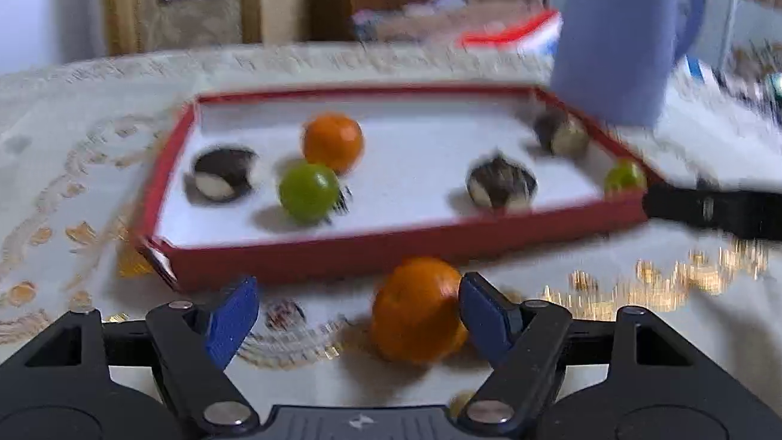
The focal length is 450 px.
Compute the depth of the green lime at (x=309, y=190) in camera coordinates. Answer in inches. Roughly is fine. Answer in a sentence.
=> The green lime at (x=309, y=190) is at a depth of 10 in.
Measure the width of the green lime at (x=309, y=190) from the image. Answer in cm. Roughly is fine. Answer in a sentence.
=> Side to side, the width of the green lime at (x=309, y=190) is about 3 cm.
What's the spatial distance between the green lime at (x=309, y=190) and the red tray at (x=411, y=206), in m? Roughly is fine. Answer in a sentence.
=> The distance of the green lime at (x=309, y=190) from the red tray at (x=411, y=206) is about 0.07 m.
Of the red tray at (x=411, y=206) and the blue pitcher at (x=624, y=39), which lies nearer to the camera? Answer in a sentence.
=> For the red tray at (x=411, y=206) versus the blue pitcher at (x=624, y=39), closer to the camera is the red tray.
